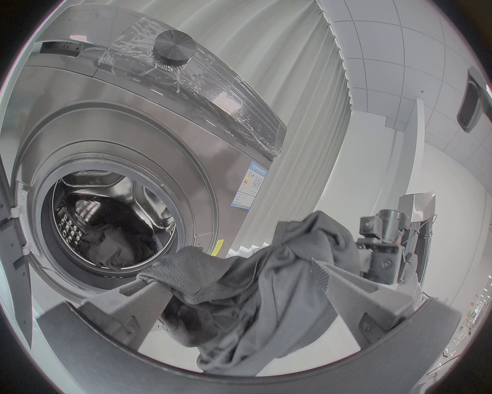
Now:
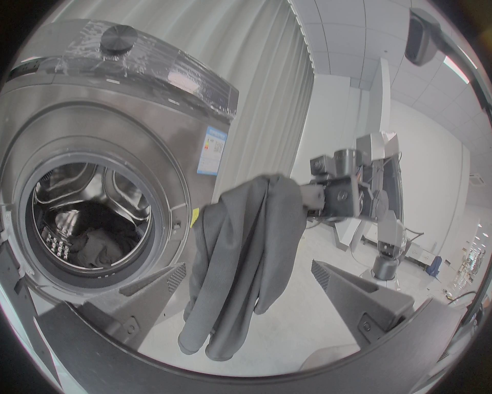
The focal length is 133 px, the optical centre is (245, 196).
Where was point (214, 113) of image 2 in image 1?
[261, 148]
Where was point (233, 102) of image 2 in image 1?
[280, 140]
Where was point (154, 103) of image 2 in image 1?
[203, 127]
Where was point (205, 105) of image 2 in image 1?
[253, 139]
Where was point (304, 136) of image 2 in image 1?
[333, 174]
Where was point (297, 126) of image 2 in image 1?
[329, 162]
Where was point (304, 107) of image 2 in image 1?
[338, 144]
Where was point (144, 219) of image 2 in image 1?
[164, 229]
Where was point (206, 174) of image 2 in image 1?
[239, 207]
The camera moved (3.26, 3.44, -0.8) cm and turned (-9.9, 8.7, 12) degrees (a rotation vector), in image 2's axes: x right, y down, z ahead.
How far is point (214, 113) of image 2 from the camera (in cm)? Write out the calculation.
Match in image 1: (261, 148)
Lens distortion: too large to triangulate
Depth by eye ≈ 25.9 cm
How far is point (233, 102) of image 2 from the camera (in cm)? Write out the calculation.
Match in image 1: (280, 140)
Lens distortion: too large to triangulate
Depth by eye ≈ 28.6 cm
